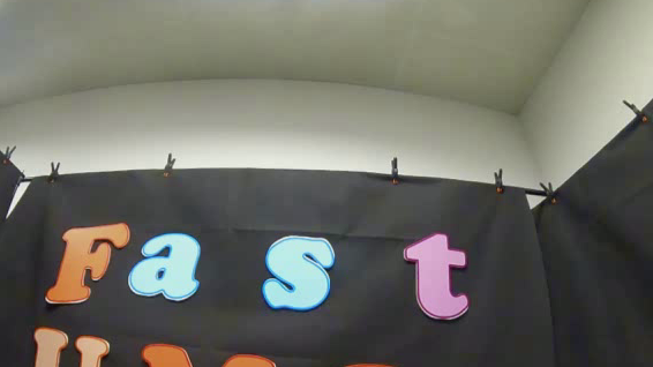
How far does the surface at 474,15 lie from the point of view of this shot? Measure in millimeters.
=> Around 1847 mm.
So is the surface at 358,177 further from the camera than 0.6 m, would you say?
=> Yes.
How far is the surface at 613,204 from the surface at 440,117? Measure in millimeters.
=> Around 1728 mm.
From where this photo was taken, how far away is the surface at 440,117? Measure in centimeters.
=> Around 239.3 cm.
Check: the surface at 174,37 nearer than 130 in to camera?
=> Yes.
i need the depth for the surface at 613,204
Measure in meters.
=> Around 0.750 m.
